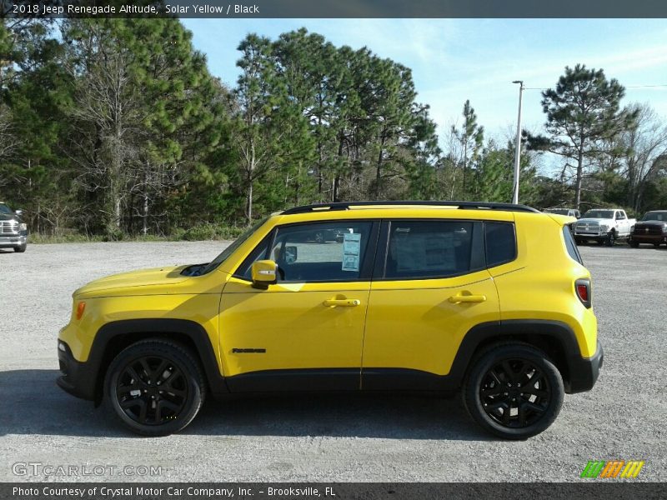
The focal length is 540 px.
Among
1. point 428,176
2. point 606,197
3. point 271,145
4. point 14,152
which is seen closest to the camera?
point 14,152

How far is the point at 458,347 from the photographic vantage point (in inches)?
159

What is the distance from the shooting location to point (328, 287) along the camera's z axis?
13.4 feet

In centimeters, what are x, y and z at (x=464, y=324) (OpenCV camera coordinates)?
(98, 55, 404)

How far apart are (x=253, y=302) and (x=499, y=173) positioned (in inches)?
1570

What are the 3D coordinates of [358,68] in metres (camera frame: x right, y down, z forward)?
(2.07, -14.75, 44.19)

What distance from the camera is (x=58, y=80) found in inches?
1123

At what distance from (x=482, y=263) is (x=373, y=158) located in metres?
41.9

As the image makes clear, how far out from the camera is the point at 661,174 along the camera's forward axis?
180 feet

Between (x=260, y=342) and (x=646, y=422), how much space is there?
321cm

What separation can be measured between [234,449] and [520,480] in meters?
1.95

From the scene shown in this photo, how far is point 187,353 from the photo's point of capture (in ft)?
13.4

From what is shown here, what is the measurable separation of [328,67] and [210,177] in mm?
14001

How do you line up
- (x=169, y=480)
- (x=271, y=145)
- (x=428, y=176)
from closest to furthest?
(x=169, y=480)
(x=271, y=145)
(x=428, y=176)

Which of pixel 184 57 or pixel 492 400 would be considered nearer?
pixel 492 400

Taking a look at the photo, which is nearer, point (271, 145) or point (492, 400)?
point (492, 400)

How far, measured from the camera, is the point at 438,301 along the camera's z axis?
4031mm

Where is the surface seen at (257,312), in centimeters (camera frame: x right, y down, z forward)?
(-57, 46, 403)

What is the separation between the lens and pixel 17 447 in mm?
3893

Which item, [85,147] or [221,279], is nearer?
[221,279]

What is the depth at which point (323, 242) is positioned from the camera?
14.3 feet

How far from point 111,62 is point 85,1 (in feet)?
11.0

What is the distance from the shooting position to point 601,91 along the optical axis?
44.5 metres
